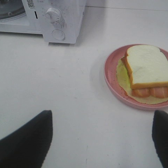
To line up with the round pink plate at pixel (110, 75), the gripper must shift right.
In the gripper's forward direction, the gap from the tips to the round pink plate at pixel (110, 75) measures 32.9 centimeters.
